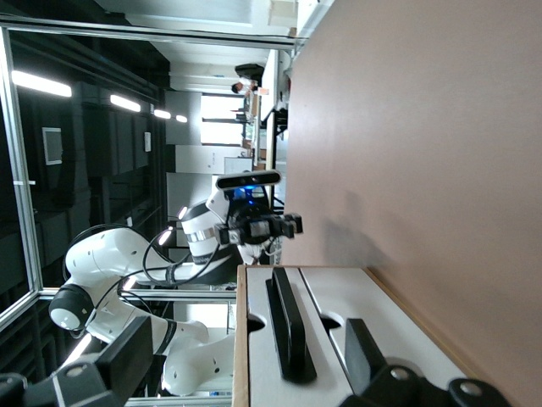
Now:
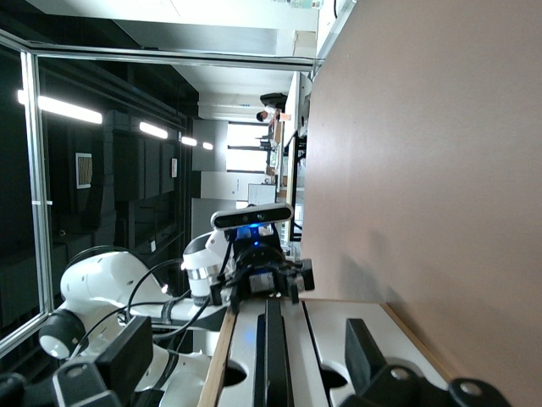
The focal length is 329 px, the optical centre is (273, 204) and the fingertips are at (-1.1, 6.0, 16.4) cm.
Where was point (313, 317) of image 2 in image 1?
[309, 279]
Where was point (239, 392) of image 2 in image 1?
[262, 335]
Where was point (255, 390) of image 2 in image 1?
[275, 332]
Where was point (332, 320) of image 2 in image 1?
[324, 281]
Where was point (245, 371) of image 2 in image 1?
[262, 321]
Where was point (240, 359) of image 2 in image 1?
[256, 312]
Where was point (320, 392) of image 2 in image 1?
[322, 332]
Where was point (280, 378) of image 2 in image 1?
[298, 319]
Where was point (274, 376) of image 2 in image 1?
[293, 319]
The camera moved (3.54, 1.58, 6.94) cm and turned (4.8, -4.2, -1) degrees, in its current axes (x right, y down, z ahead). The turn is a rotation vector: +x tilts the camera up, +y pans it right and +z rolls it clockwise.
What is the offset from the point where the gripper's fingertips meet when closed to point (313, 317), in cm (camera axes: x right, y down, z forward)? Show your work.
Match in image 1: (309, 279)
Lens distortion: small
With the camera's turn undone = (309, 279) rotated by (-4.8, 4.2, 1) degrees = (333, 310)
Disparity in x = 333 - 313 = 20 px
Pixels from centre = 333 - 273 = 60 px
Depth = (focal length * move right - pixels from centre * move ahead) / disparity = (329 * 3.54 - 60 * 6.94) / 20 = (1164.66 - 416.4) / 20 = 748.26 / 20 = 37.4 cm
Right of the camera = (x - centre x) * depth / focal length = (313 - 273) * 37.4 / 329 = 4.5 cm
Down from the camera = (y - centre y) * depth / focal length = (317 - 204) * 37.4 / 329 = 12.8 cm
Offset = (right, down, depth) - fingertips = (4.5, 12.8, 37.4) - (-1.1, 6.0, 16.4) = (5.6, 6.8, 21.0) cm
Between the fingers? no
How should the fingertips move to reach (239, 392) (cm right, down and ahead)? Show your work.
Match in image 1: (262, 335)
Lens distortion: small
With the camera's turn undone = (262, 335) rotated by (-4.8, 4.2, 1) degrees = (284, 368)
Disparity in x = 284 - 239 = 45 px
Pixels from centre = 284 - 273 = 11 px
Depth = (focal length * move right - pixels from centre * move ahead) / disparity = (329 * 3.54 - 11 * 6.94) / 45 = (1164.66 - 76.34) / 45 = 1088.32 / 45 = 24.2 cm
Right of the camera = (x - centre x) * depth / focal length = (239 - 273) * 24.2 / 329 = -2.5 cm
Down from the camera = (y - centre y) * depth / focal length = (392 - 204) * 24.2 / 329 = 13.8 cm
Offset = (right, down, depth) - fingertips = (-2.5, 13.8, 24.2) - (-1.1, 6.0, 16.4) = (-1.4, 7.8, 7.8) cm
Between the fingers? no
